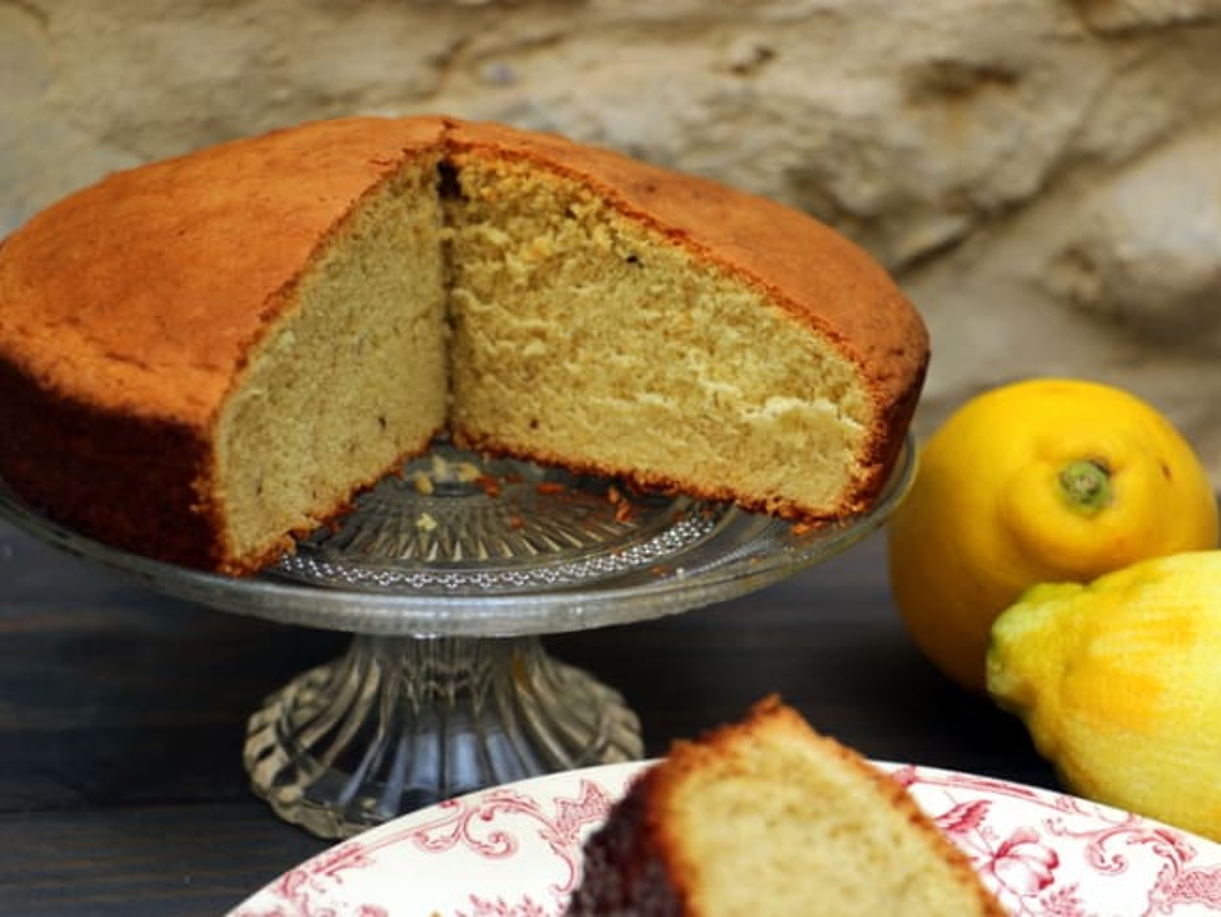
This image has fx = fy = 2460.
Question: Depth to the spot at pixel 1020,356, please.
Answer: About 31.4 inches.

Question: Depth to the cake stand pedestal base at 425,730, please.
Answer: About 25.3 inches.

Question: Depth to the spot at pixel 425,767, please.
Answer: About 25.1 inches.

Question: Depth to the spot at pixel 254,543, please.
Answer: About 23.0 inches.

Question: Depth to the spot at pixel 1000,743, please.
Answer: About 25.6 inches.

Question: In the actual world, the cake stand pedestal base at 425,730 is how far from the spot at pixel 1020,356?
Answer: About 10.3 inches.

